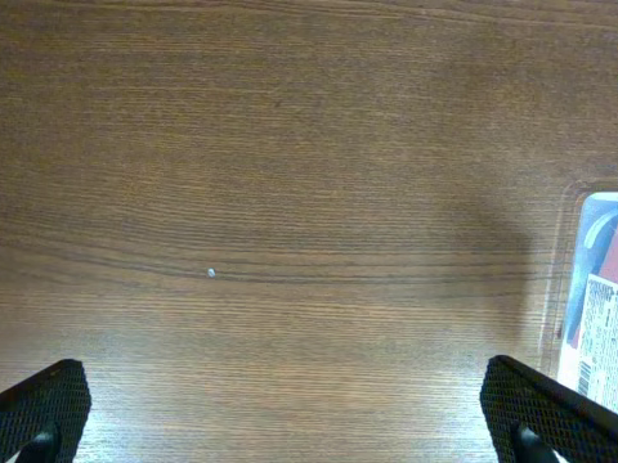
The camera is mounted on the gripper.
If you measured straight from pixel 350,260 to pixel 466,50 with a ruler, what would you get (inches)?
roughly 5.8 inches
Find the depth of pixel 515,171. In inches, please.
roughly 10.6 inches
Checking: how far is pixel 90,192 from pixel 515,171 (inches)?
roughly 10.7 inches
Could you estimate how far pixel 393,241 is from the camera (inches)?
roughly 10.8 inches
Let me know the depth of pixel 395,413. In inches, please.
roughly 11.5 inches
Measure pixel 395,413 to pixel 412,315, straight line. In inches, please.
roughly 2.8 inches
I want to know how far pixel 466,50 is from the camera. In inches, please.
roughly 10.2 inches
